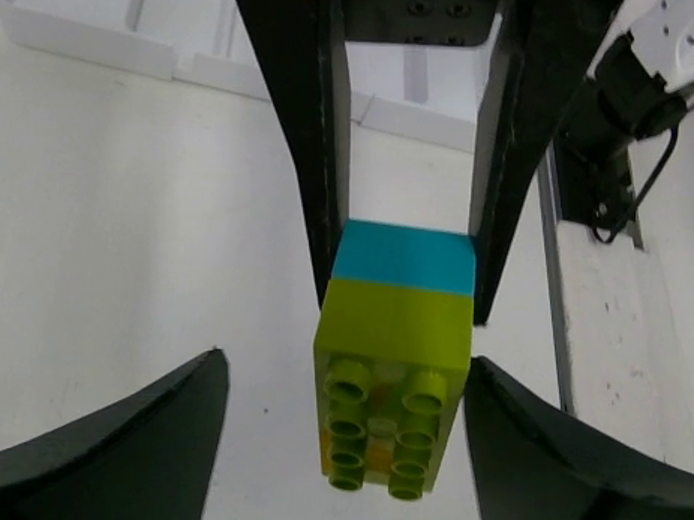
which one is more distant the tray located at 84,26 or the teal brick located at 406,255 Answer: the tray
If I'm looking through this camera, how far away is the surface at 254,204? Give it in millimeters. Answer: 486 millimeters
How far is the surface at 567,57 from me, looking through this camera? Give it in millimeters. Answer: 110 millimeters
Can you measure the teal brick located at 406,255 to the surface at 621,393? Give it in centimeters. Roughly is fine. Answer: 46 centimeters
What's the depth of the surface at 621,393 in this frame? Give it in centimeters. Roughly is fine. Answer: 51 centimeters
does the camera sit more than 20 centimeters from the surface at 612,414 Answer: yep
